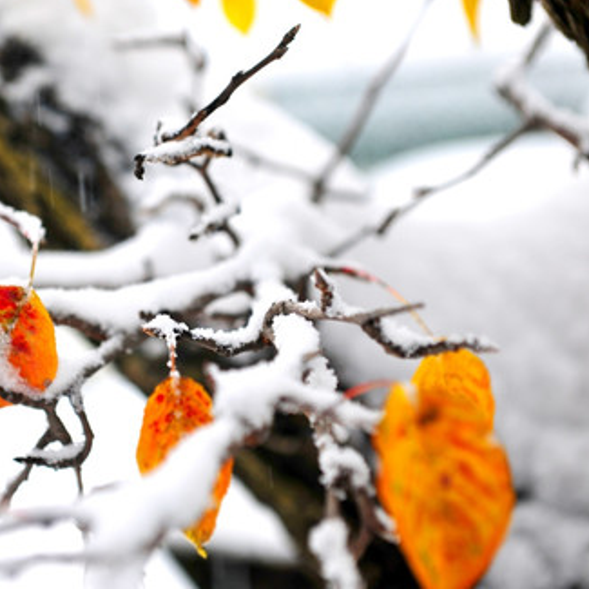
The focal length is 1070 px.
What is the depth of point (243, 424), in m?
0.353
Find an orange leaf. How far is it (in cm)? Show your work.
Location: (171, 430)
Opposite edges: (165, 379), (203, 555)
Apparent span = sqrt((203 - 165)**2 + (555 - 379)**2) = 180 px
Real span ~ 7.0 cm
Depth = focal length * real span / apparent span = 1070 * 7.0 / 180 = 41.6 cm
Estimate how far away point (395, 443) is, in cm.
36.0
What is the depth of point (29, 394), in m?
0.427
